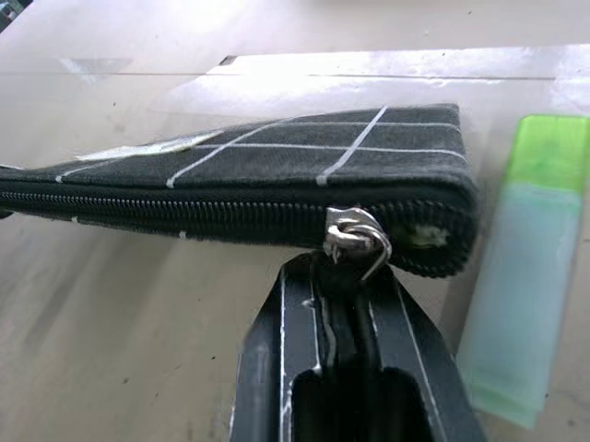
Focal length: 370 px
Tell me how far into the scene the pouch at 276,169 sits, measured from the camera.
I'd estimate 3.3 in.
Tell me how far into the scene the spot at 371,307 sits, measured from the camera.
I'd estimate 2.5 in.
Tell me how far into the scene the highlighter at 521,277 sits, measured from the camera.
I'd estimate 4.5 in.
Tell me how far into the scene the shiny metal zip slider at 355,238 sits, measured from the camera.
I'd estimate 2.7 in.
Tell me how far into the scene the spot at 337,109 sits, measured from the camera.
I'd estimate 7.5 in.
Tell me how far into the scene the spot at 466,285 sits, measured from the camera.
I'd estimate 4.8 in.
